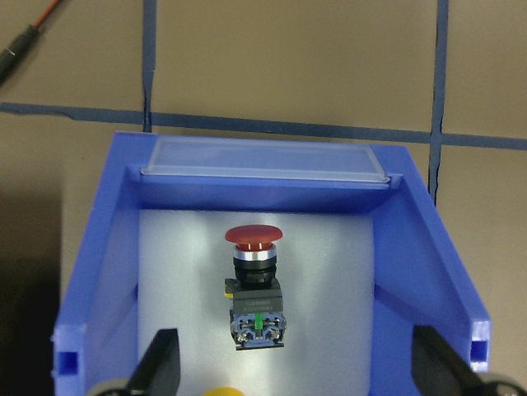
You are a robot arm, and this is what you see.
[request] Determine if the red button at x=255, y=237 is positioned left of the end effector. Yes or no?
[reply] yes
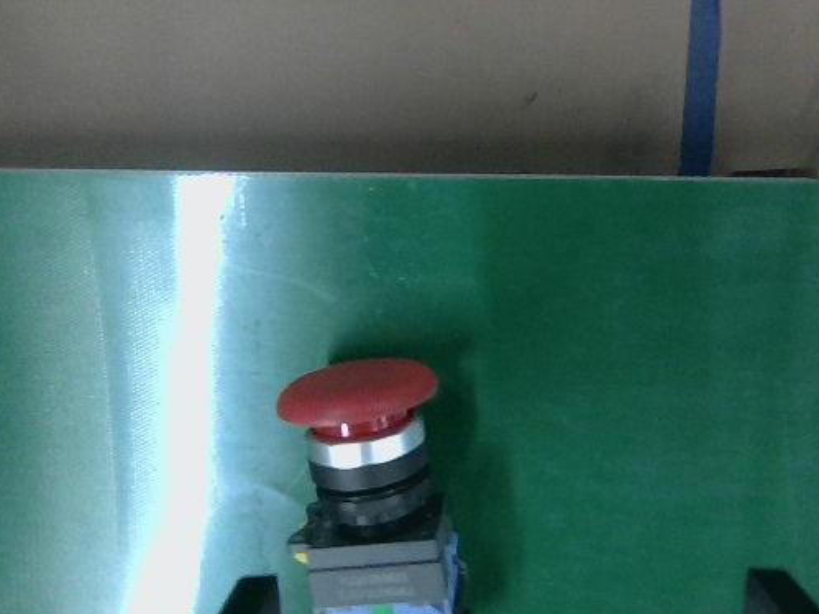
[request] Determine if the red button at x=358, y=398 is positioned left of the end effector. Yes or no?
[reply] yes
